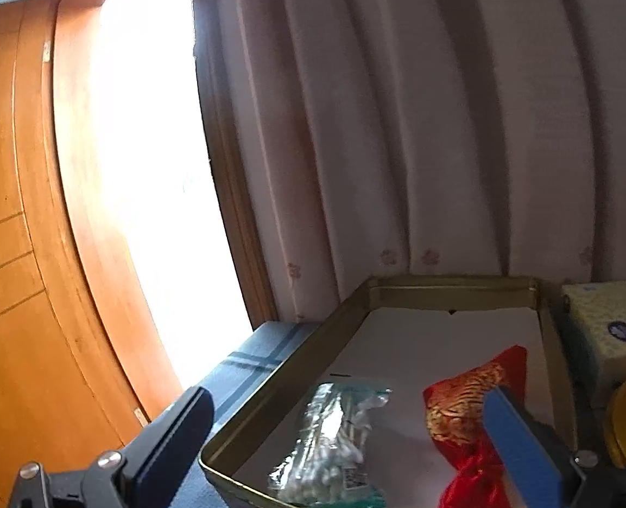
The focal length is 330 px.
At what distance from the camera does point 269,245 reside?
43.1cm

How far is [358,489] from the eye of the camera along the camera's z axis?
140mm

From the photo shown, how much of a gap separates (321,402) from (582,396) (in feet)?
0.650

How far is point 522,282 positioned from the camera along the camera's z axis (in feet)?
0.905

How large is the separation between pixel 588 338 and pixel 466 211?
15.4 centimetres

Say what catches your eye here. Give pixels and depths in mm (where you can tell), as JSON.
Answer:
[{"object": "swab bag", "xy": [329, 448], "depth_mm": 167}, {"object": "tray", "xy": [248, 397]}]

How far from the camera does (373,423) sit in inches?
8.19

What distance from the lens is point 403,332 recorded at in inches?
12.16

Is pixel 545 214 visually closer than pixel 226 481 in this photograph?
No

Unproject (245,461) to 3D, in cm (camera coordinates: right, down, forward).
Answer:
(-4.8, 13.2, 18.4)

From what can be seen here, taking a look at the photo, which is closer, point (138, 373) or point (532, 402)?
point (532, 402)

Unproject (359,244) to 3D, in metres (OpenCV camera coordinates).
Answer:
(0.047, -0.010, 0.339)

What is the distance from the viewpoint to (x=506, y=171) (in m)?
0.252

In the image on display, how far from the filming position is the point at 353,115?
28.0cm

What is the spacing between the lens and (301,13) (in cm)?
24.1

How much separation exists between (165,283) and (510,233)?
90.9 centimetres

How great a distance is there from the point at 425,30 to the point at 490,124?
96 mm

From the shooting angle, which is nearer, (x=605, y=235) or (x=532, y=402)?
(x=532, y=402)
